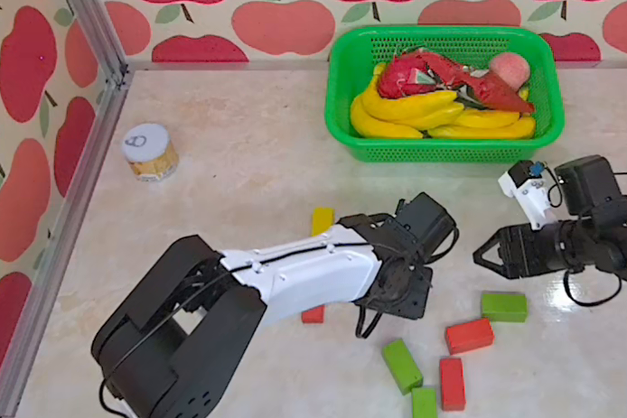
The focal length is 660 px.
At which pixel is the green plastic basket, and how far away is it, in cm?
(353, 51), 115.3 cm
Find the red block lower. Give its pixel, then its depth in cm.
(452, 370), 86.3 cm
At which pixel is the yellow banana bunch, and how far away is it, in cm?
(444, 116), 104.9 cm
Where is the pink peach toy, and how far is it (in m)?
(515, 68), 1.135 m
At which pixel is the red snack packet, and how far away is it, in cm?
(407, 74), 110.4 cm
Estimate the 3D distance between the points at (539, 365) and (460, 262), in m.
0.181
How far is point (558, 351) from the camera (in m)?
0.901
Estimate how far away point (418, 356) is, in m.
0.886
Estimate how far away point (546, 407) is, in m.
0.853
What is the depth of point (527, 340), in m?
0.906
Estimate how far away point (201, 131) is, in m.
1.144
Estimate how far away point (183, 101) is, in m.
1.189
